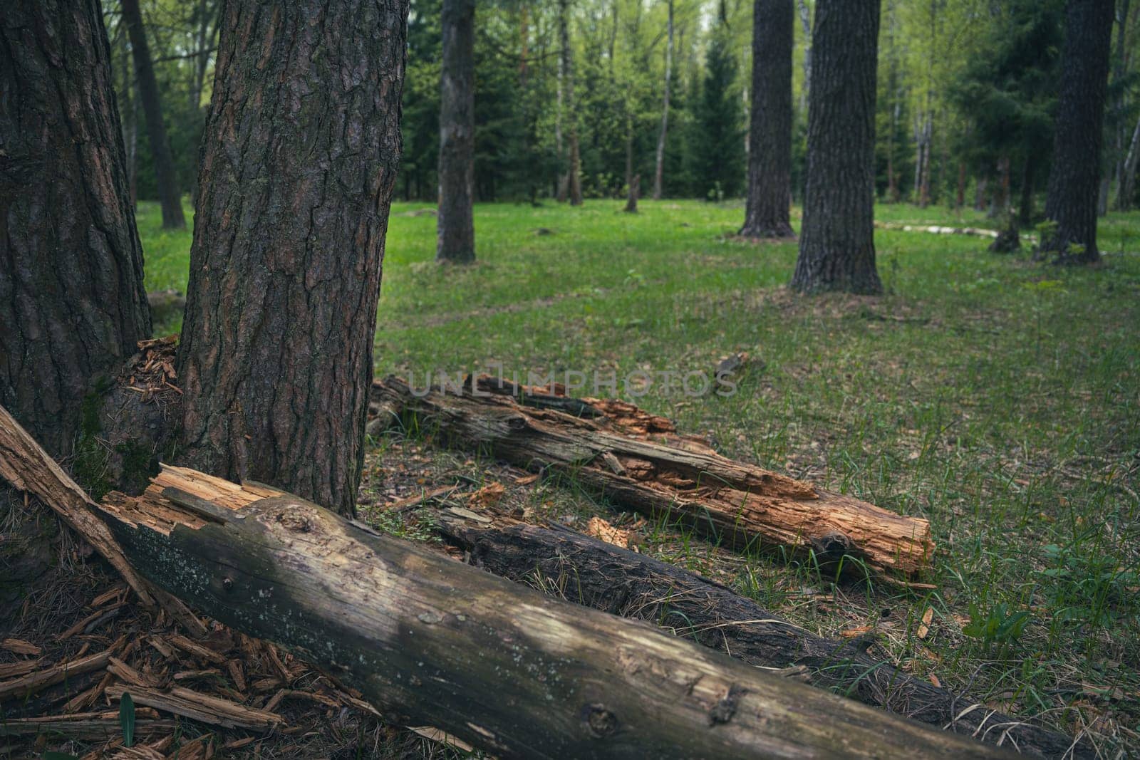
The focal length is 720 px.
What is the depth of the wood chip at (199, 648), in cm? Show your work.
Endpoints: (167, 636), (225, 662)
True span ≈ 20.3 cm
Apparent span = √((225 - 167)² + (662 - 636)²) = 64 px
Depth = focal length × true span / apparent span = 720 × 20.3 / 64 = 228.4 cm
